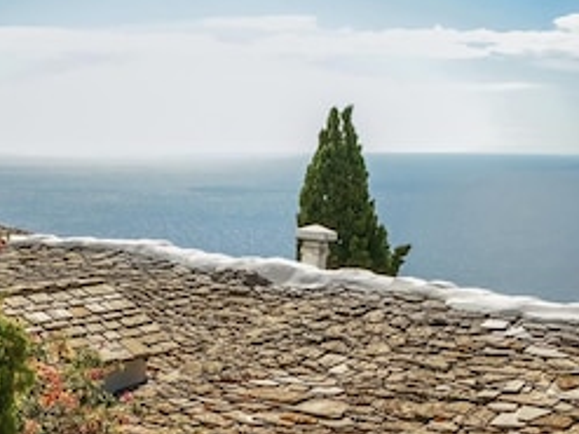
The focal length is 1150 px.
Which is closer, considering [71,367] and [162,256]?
[71,367]

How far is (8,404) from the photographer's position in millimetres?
4915

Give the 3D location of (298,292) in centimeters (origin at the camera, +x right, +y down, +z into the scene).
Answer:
(13, 106, 1624)

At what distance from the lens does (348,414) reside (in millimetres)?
12738

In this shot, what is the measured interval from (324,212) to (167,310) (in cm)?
1651

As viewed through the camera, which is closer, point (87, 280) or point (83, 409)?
point (83, 409)

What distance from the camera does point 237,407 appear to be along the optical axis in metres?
13.1

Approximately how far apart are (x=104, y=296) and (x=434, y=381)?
4.91 meters

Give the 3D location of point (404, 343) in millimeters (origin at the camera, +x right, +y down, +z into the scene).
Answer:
(1414, 1568, 14275)

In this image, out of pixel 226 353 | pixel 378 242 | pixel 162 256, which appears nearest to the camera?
pixel 226 353

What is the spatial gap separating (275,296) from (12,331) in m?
11.0

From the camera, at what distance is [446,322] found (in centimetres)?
1463

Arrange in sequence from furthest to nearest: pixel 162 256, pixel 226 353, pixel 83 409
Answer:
pixel 162 256 > pixel 226 353 > pixel 83 409

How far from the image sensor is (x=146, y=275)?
1713 centimetres

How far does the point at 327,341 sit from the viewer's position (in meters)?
14.7

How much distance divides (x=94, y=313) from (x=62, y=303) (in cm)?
46

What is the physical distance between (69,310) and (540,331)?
592 centimetres

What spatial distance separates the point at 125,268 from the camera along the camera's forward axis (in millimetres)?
17441

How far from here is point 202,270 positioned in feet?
56.7

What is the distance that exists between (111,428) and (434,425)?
5505mm

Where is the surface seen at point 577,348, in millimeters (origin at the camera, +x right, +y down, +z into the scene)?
(3353, 1533, 13571)

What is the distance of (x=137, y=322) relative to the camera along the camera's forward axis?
49.6 feet
